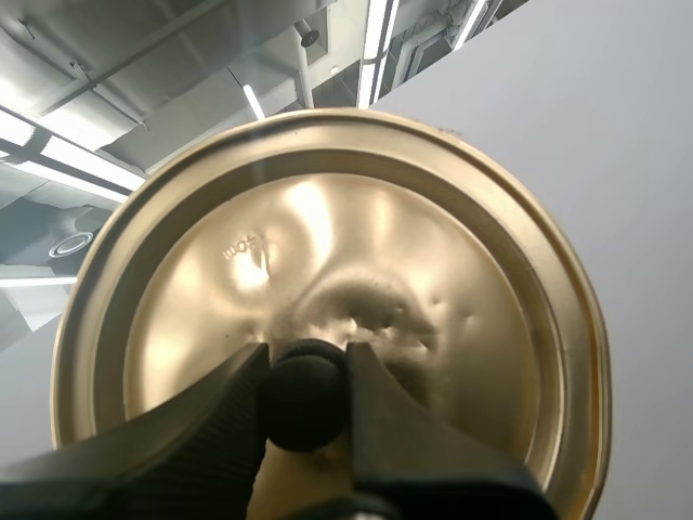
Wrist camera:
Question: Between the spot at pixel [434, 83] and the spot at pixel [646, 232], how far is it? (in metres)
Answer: 0.278 metres

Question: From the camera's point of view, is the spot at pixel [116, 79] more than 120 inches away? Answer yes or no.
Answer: no

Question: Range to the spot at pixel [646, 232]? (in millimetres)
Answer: 427 millimetres

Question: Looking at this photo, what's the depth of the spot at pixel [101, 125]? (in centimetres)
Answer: 170.3 centimetres

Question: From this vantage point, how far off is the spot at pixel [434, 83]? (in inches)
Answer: 19.2 inches

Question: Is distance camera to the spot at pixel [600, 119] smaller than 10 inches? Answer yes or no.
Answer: no

